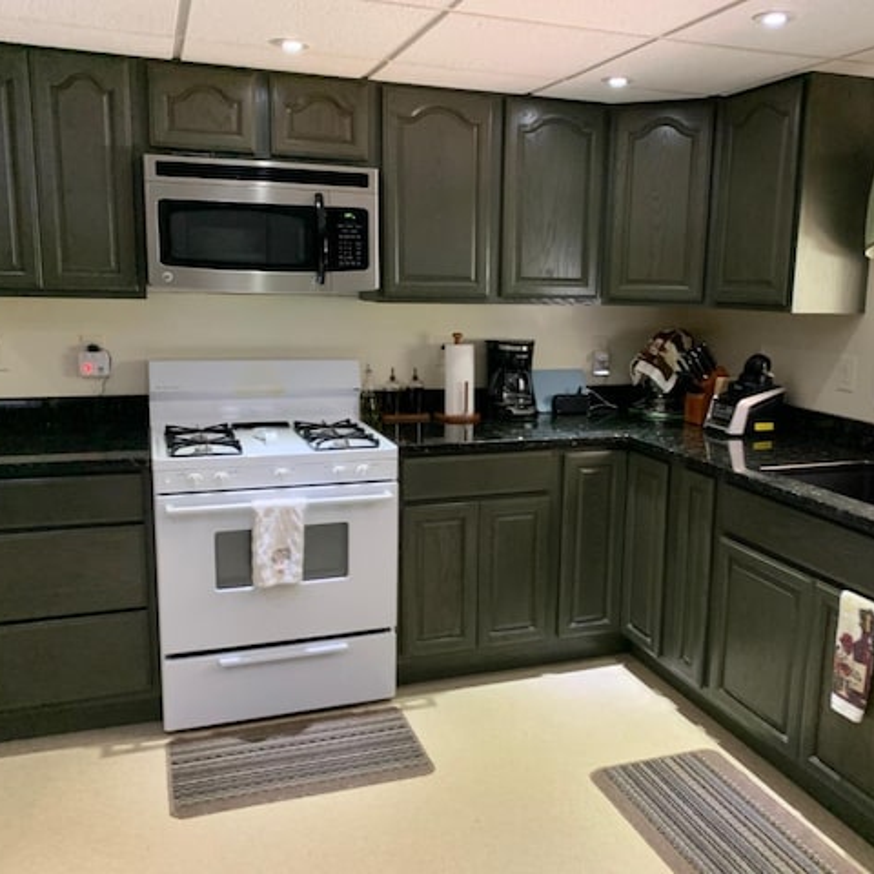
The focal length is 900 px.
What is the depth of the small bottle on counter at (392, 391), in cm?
356.1
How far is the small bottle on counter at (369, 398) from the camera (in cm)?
354.7
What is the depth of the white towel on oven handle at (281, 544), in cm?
284.4
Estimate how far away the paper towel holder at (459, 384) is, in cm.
351.0
